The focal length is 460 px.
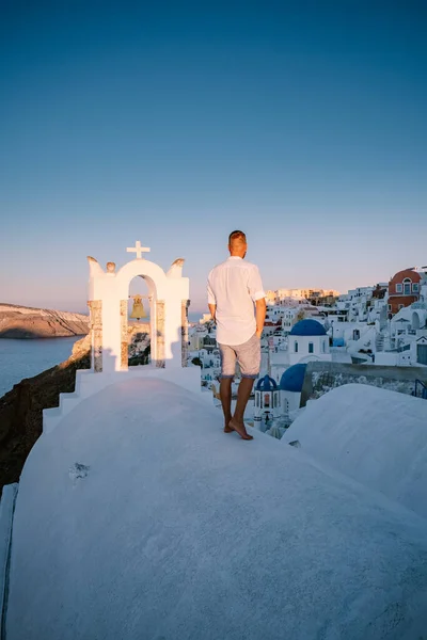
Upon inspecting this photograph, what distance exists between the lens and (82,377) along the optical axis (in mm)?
5625

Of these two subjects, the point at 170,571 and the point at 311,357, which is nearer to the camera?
the point at 170,571

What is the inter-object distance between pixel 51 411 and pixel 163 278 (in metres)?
2.17

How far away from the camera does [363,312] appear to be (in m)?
54.0

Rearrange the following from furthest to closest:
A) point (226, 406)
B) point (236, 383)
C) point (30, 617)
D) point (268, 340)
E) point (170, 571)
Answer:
point (268, 340) > point (236, 383) > point (226, 406) > point (30, 617) > point (170, 571)

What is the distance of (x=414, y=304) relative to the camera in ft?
112

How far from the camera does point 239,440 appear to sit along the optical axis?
11.3 feet

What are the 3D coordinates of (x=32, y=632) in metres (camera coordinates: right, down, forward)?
(-1.05, 1.82, 2.68)

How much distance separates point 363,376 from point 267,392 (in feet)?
22.3

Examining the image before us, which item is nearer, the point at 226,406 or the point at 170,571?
the point at 170,571

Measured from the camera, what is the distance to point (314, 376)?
13922 millimetres

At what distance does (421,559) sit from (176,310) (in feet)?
15.1

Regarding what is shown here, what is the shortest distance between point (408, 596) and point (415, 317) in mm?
32719

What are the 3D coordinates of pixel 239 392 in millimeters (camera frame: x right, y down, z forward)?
(196, 541, 3453)

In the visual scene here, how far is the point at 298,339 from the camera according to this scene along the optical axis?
25.1 metres

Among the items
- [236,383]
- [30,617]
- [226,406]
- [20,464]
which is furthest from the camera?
[236,383]

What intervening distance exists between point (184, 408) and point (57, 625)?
2072mm

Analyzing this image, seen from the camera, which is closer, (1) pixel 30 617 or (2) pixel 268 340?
(1) pixel 30 617

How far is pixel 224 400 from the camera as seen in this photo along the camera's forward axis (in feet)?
11.5

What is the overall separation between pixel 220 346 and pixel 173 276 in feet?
8.87

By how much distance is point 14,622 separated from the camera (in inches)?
116

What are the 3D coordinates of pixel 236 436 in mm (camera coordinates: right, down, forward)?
(177, 899, 3537)

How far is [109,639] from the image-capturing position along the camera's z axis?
211 centimetres
